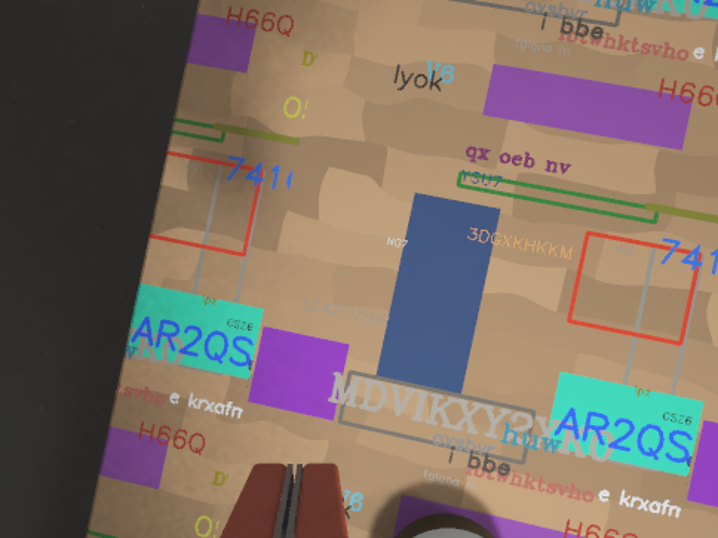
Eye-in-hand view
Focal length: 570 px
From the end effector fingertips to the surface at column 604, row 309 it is 177 mm.
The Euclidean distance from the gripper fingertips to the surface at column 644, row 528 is 185 mm.
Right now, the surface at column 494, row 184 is 179 mm from the gripper tips.
